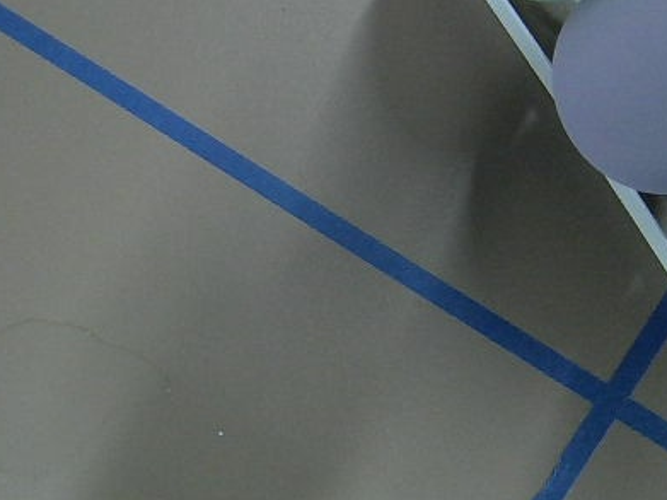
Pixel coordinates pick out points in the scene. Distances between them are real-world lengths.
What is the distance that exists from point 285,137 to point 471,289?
99mm

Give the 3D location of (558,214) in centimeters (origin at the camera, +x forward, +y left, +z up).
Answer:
(32.8, -9.1, 1.4)

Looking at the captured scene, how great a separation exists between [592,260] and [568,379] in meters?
0.049

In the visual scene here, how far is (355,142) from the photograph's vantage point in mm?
332

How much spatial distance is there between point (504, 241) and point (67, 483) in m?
0.206

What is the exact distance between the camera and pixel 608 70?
0.245 meters

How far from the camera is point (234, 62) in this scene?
0.336 m

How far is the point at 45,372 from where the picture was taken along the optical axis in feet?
1.055

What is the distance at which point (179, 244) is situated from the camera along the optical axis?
1.075 ft

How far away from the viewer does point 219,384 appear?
1.053ft

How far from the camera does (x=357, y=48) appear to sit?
33.6cm

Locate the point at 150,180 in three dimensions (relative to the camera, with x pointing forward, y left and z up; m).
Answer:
(0.331, 0.077, 0.030)

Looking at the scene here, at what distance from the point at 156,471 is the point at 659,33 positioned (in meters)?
0.240

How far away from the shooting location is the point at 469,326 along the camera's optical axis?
324 millimetres

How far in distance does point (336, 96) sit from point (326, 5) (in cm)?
3.9

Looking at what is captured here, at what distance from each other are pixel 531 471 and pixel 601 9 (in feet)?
0.574

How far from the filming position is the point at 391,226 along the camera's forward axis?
0.328 m

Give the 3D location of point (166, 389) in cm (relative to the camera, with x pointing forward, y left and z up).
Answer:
(32.1, 6.9, -5.8)

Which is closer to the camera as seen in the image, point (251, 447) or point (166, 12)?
point (251, 447)
